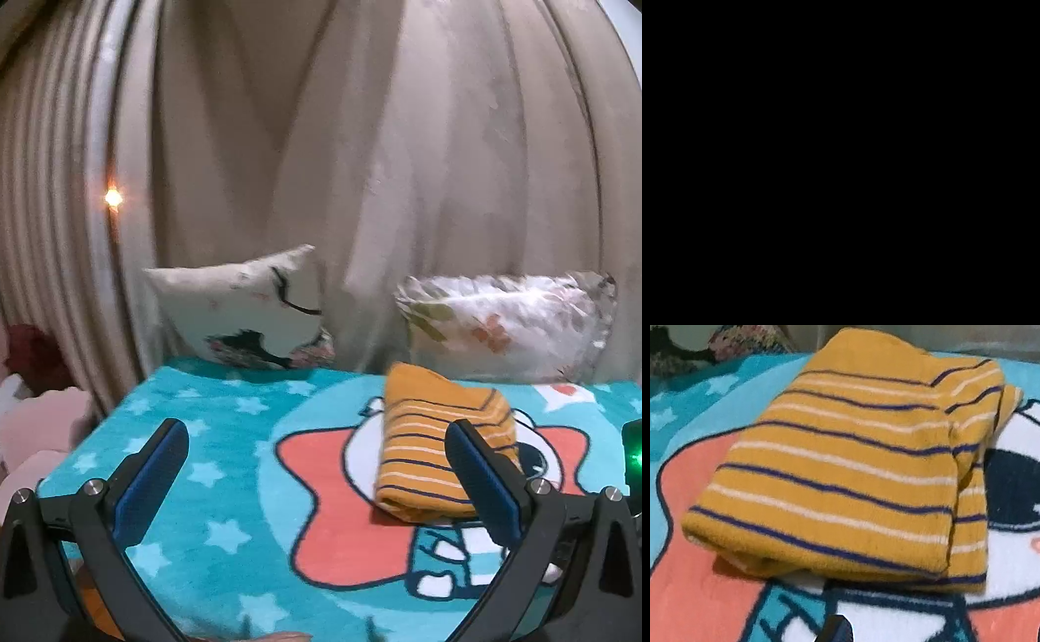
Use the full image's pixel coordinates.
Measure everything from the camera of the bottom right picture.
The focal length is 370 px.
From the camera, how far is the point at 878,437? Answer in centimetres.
26.1
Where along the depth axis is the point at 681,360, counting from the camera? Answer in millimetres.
521
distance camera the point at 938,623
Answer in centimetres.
20.7
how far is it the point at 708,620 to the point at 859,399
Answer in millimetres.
204
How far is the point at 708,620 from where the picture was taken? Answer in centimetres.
24.8
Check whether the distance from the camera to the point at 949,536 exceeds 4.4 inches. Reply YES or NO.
YES
